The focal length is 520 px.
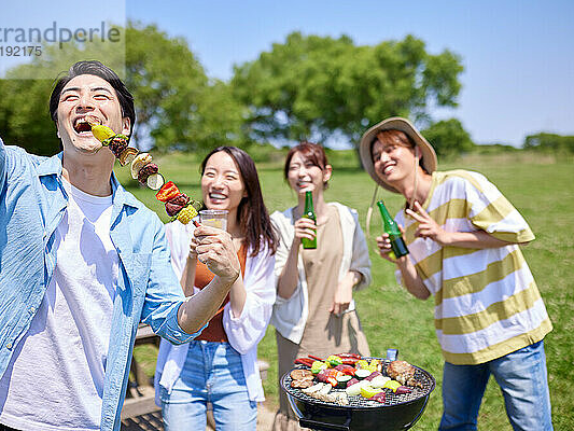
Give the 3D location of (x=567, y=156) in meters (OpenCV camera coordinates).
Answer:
(20.02, -4.20, 36.86)

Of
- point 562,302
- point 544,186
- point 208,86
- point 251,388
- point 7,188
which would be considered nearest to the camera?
point 7,188

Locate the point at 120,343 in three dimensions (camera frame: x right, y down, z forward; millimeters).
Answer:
(-702, 536, 2165)

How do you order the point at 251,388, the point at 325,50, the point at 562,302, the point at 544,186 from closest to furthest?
1. the point at 251,388
2. the point at 562,302
3. the point at 544,186
4. the point at 325,50

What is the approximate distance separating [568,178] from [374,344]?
23541 mm

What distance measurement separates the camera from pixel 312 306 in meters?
3.85

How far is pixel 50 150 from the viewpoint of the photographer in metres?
19.1

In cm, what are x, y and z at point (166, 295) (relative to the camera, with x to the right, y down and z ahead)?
(-56, 37, 238)

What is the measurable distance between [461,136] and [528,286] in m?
46.0

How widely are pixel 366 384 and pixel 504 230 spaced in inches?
50.7

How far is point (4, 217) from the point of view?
1946 mm

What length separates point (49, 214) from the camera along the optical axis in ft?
6.76

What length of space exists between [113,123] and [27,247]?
2.12 ft

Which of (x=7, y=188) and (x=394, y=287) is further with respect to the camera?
(x=394, y=287)

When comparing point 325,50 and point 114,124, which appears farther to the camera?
point 325,50

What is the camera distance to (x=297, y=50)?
56.1 m

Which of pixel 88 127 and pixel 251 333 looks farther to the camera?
pixel 251 333

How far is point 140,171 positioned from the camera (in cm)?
223

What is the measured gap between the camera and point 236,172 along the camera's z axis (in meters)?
3.33

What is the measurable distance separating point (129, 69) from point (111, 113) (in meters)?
26.5

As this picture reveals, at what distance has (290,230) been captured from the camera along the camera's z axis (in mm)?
3975

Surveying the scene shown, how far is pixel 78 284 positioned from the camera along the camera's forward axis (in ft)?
6.85

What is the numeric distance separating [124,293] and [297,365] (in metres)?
1.49
